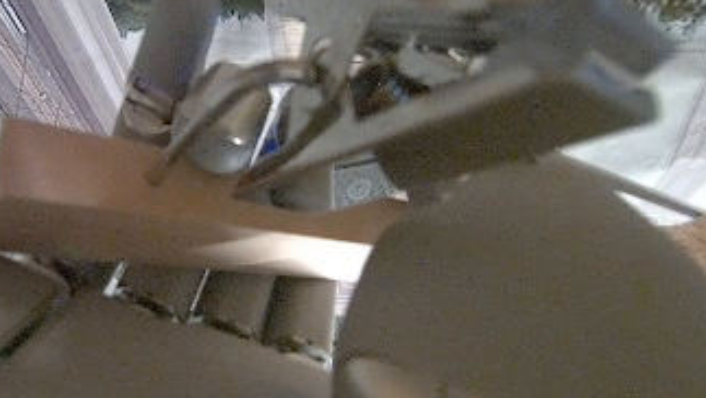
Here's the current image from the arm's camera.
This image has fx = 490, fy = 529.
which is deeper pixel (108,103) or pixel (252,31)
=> Pixel (108,103).
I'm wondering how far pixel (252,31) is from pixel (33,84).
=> 27.7 cm.
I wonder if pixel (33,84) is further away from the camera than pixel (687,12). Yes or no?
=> Yes.
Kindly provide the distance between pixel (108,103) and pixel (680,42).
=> 54.5 cm.
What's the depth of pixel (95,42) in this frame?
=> 48.9 cm.
